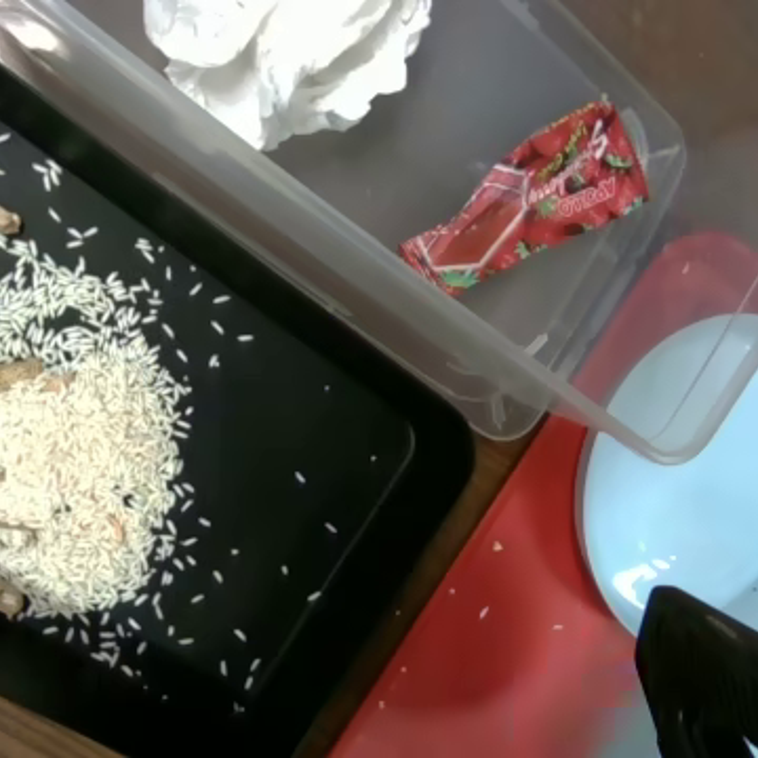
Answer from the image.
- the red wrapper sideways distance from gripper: right 12 centimeters
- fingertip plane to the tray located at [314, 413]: 20 centimeters
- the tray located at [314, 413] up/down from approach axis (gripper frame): down 8 centimeters
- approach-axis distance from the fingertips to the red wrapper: 26 centimeters
